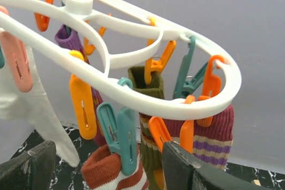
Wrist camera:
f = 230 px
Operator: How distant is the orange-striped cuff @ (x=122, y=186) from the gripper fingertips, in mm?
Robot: About 54 millimeters
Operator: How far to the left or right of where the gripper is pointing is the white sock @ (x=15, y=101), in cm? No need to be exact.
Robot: 14 centimeters to the left
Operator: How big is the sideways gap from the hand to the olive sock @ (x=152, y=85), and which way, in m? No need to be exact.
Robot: 0.05 meters to the right
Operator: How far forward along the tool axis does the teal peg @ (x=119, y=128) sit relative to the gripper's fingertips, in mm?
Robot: About 23 millimeters
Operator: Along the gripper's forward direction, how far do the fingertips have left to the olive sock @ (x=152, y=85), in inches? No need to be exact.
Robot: About 4 inches
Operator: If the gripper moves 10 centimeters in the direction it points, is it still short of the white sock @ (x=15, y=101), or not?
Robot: Yes
